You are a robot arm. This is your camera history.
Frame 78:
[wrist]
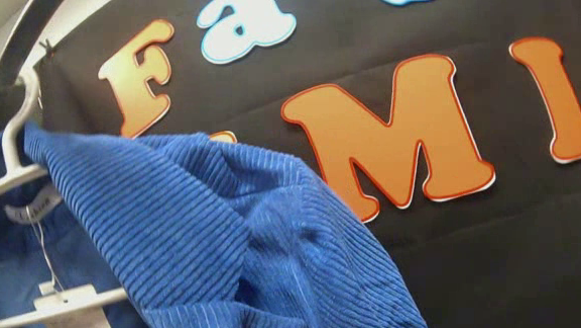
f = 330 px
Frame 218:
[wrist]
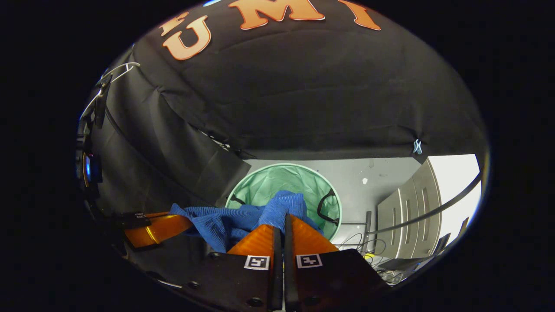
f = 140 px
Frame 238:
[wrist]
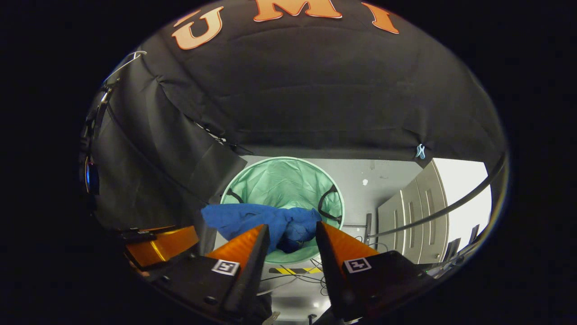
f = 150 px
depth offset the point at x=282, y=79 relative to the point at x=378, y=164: -49 centimetres.
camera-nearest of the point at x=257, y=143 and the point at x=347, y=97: The point at x=347, y=97.
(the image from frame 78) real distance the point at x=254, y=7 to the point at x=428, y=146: 51 centimetres.
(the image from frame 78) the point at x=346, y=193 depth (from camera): 62 centimetres.
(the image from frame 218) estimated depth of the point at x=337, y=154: 105 centimetres.
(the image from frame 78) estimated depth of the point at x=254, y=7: 68 centimetres.
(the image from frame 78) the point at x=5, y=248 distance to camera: 14 centimetres.
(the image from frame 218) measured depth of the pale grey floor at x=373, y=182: 90 centimetres.
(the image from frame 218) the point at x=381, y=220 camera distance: 58 centimetres.
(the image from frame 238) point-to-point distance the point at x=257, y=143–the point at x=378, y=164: 101 centimetres.
